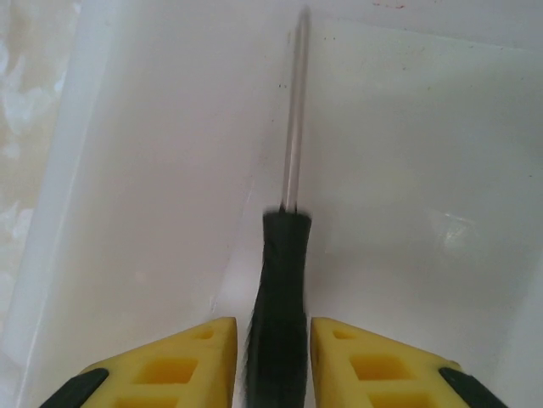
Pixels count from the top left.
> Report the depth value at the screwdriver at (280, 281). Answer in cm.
Estimated at 9.9 cm.
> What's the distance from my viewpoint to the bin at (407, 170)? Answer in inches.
4.5 in from the camera.
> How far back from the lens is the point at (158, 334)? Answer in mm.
Looks like 148 mm.
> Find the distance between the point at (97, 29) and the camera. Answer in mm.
Estimated at 159 mm.
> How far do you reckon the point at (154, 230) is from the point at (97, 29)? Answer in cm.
Estimated: 10.2 cm.
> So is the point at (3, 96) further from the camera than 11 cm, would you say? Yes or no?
Yes.
